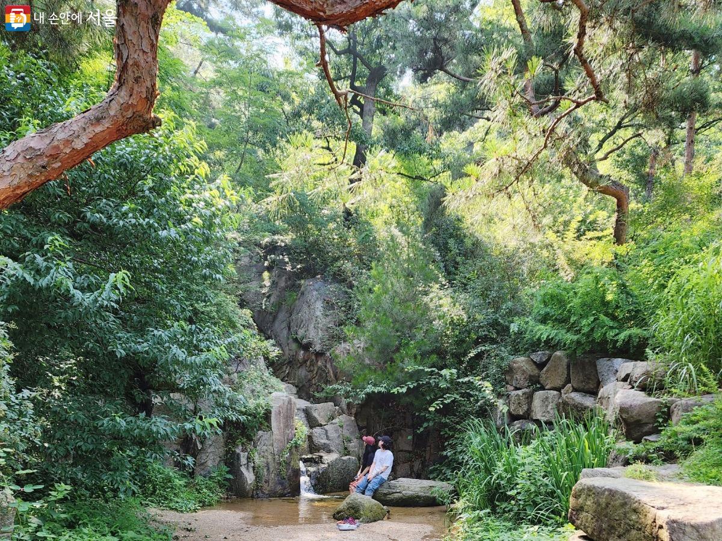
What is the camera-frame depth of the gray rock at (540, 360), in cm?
790.2
